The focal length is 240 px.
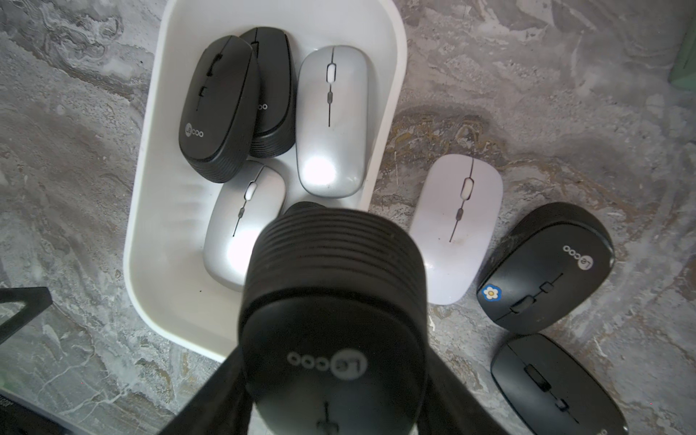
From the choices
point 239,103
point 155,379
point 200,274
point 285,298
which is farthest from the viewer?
point 155,379

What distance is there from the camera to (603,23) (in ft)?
0.583

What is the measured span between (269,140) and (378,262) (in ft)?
0.523

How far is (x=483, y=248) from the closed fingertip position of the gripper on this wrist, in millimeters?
141

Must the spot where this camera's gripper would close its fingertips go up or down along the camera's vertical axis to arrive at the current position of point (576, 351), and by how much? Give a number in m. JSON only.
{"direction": "down", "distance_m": 0.053}

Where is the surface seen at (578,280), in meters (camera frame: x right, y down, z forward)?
(0.166, 0.042, 0.165)

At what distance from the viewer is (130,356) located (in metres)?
0.263

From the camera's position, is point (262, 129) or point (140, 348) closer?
point (262, 129)

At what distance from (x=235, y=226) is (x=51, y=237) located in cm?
23.8

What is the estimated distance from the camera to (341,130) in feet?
0.613

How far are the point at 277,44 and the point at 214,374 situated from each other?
21.1 centimetres

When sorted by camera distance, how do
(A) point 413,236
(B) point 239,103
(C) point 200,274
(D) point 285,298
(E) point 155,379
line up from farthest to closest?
(E) point 155,379
(C) point 200,274
(A) point 413,236
(B) point 239,103
(D) point 285,298

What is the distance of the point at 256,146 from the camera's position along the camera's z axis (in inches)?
7.85

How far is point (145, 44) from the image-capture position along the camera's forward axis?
0.775ft

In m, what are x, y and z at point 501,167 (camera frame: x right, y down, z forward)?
(0.135, -0.035, 0.195)

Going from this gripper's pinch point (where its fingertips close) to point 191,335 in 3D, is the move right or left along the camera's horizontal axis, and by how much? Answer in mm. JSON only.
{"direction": "left", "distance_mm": 107}

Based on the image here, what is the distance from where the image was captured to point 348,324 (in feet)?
0.200

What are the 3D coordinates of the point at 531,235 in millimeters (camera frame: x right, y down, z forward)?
(141, 14, 172)

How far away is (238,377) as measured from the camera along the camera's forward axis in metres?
0.076

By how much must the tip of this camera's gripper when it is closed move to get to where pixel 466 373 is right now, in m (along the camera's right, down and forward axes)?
(0.114, 0.078, 0.114)

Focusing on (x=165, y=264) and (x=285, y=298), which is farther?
(x=165, y=264)

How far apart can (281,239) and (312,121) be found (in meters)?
0.139

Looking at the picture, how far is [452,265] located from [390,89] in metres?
0.125

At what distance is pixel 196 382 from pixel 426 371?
0.901 ft

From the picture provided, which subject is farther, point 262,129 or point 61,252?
point 61,252

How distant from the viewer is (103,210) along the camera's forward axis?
0.256m

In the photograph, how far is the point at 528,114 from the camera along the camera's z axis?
0.621ft
